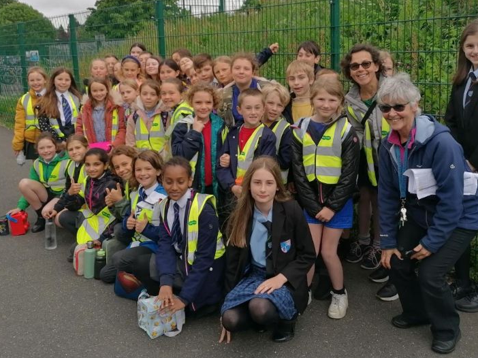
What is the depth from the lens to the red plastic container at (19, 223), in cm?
525.4
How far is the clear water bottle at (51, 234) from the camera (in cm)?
489.5
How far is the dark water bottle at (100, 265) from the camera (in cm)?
422.3
